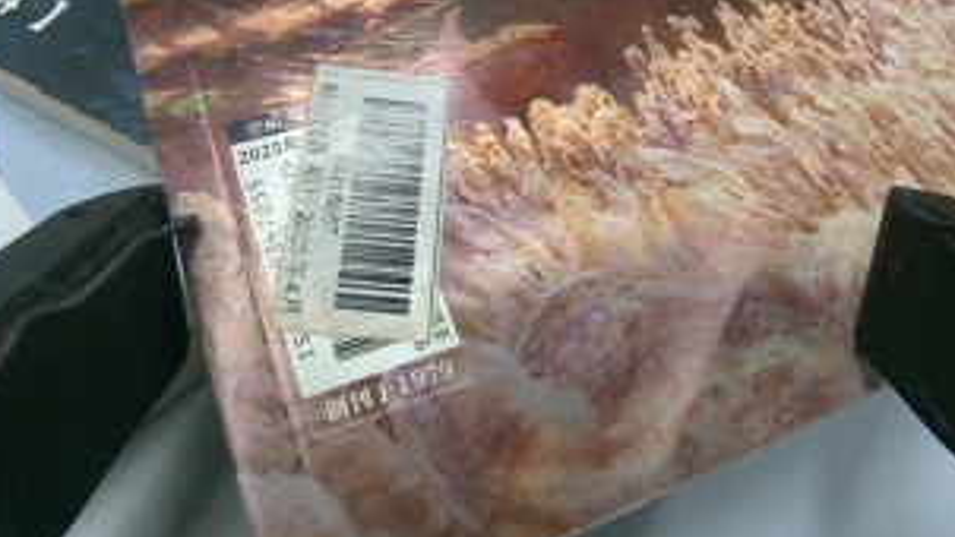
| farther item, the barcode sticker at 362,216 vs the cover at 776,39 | the cover |
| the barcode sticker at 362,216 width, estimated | 1.7 cm |
